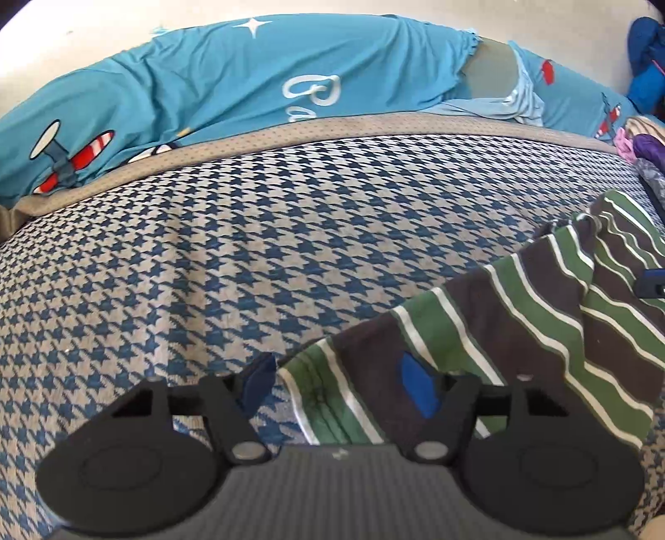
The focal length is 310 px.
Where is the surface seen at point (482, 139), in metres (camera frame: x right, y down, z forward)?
(0.212, -0.220, 0.390)

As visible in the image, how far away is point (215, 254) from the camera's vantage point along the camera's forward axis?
0.748 feet

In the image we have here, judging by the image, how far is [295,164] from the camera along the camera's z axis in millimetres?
313

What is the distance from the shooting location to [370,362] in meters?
0.160

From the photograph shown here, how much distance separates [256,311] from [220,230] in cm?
9.1

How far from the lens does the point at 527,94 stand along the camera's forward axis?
0.398 meters

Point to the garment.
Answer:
[520, 316]

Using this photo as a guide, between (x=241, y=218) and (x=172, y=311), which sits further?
(x=241, y=218)

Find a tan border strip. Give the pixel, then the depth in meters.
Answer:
(290, 132), 0.346 meters

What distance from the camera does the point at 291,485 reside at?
5.0 cm

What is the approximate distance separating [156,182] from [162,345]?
22.7 cm

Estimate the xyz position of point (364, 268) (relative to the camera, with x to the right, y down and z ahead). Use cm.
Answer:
(1.8, -1.4, 22.6)

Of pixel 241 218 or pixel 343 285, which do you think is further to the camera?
pixel 241 218

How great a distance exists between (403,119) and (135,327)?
0.396 metres

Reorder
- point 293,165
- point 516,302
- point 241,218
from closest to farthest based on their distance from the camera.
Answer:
point 516,302 < point 241,218 < point 293,165

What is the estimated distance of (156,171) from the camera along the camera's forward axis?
309 millimetres

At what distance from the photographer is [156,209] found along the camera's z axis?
25.6 cm

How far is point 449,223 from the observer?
26.0 centimetres

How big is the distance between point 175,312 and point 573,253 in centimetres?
31.6
